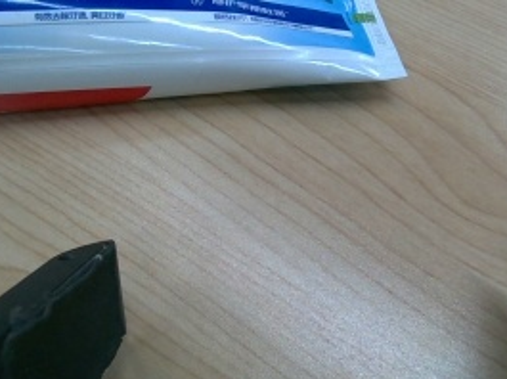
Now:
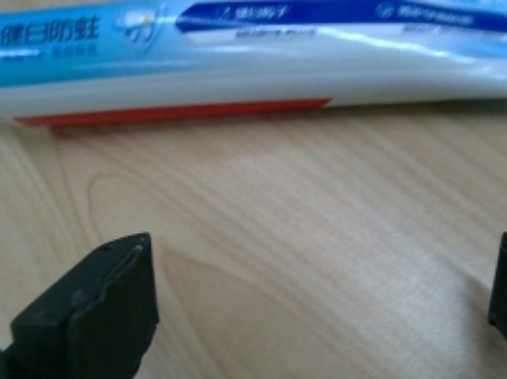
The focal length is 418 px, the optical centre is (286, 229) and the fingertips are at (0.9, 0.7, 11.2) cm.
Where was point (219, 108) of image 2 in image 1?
[28, 98]
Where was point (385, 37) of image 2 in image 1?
[197, 22]
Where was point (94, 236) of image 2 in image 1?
out of view
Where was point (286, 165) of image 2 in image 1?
[107, 158]
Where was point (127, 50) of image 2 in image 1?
out of view
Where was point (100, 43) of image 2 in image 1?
out of view
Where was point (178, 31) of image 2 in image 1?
out of view
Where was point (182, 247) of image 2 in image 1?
out of view
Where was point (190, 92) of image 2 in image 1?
out of view
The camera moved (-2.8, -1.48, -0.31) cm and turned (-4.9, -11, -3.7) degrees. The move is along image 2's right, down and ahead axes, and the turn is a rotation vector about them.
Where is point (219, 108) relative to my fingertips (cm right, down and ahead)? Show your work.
Same point in image 1: (28, 98)
Lens distortion: small
With the camera's turn undone = (28, 98) rotated by (4.9, 11, 3.7) degrees = (131, 58)
Disparity in x = 131 - 219 = -88 px
Pixels from centre = 131 - 286 = -155 px
Depth = (focal length * move right - pixels from centre * move ahead) / disparity = (418 * (-2.8) - (-155) * (-0.31)) / (-88) = (-1170.4 - 48.05) / (-88) = -1218.45 / (-88) = 13.8 cm
Right of the camera = (x - centre x) * depth / focal length = (219 - 286) * 13.8 / 418 = -2.2 cm
Down from the camera = (y - centre y) * depth / focal length = (108 - 229) * 13.8 / 418 = -4.0 cm
From the fingertips = (right, down, depth) - fingertips = (-2.2, -4.0, 13.8) - (0.9, 0.7, 11.2) = (-3.1, -4.7, 2.6) cm
Between the fingers? no
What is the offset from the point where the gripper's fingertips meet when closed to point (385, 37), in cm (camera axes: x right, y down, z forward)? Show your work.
Same point in image 1: (197, 22)
Lens distortion: small
With the camera's turn undone = (197, 22) rotated by (4.9, 11, 3.7) degrees = (291, -23)
Disparity in x = 291 - 385 = -94 px
Pixels from centre = 291 - 286 = 5 px
Depth = (focal length * move right - pixels from centre * move ahead) / disparity = (418 * (-2.8) - 5 * (-0.31)) / (-94) = (-1170.4 - (-1.55)) / (-94) = -1168.85 / (-94) = 12.4 cm
Right of the camera = (x - centre x) * depth / focal length = (385 - 286) * 12.4 / 418 = 2.9 cm
Down from the camera = (y - centre y) * depth / focal length = (37 - 229) * 12.4 / 418 = -5.7 cm
From the fingertips = (right, down, depth) - fingertips = (2.9, -5.7, 12.4) - (0.9, 0.7, 11.2) = (2.0, -6.4, 1.2) cm
Between the fingers? no
